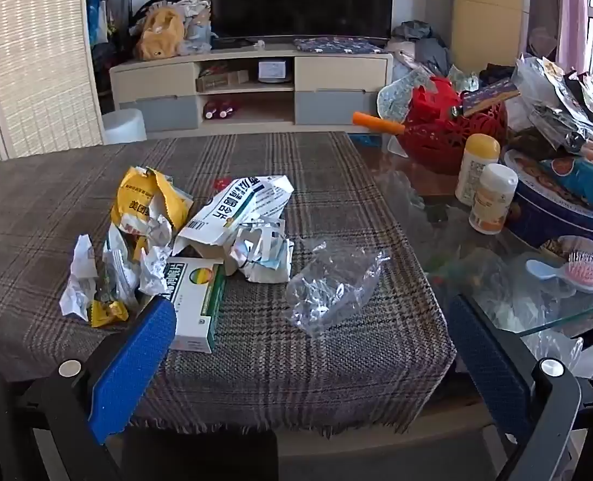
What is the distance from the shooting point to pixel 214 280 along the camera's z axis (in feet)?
0.979

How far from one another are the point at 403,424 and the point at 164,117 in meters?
1.718

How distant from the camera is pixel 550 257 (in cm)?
33.1

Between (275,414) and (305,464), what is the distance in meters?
0.283

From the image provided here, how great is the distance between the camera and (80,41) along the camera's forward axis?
91.3cm

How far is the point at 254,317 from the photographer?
29.7 centimetres

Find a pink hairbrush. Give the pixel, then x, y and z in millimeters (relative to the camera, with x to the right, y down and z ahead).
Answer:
(580, 272), at (340, 50, 293)

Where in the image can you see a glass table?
[554, 305]

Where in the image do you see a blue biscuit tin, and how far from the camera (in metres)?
[565,217], 0.311 metres

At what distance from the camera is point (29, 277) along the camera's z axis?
318 millimetres

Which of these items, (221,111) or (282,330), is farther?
(221,111)

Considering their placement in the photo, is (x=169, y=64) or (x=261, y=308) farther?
(x=169, y=64)

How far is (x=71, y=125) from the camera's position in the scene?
101.9 cm

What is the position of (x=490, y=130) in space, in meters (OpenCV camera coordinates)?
(0.292, -0.159, 0.420)

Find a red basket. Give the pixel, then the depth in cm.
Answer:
[450, 131], 43.5 cm

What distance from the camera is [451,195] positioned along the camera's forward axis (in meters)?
0.471

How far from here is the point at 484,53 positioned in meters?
1.401

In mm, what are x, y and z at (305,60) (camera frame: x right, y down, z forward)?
(38, -847, 1413)

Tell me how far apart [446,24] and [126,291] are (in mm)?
2189

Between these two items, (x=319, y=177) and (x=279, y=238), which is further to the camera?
(x=319, y=177)

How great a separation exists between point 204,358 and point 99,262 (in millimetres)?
192
